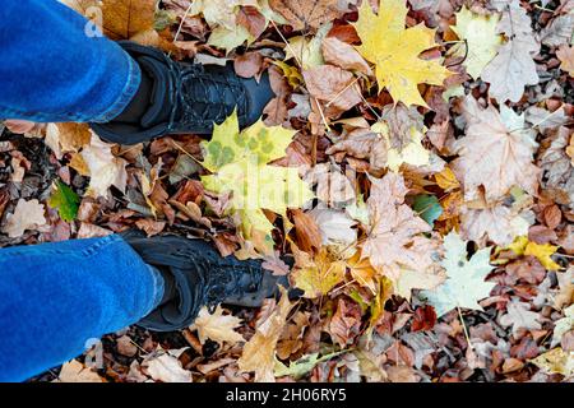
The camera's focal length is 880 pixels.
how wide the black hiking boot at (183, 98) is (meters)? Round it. 0.1 m.
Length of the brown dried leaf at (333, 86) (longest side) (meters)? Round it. 0.1 m.
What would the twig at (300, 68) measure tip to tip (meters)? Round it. 0.2 m.
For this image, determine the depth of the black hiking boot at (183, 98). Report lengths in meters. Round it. 1.2 m.
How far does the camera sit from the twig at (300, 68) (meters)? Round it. 1.4 m.
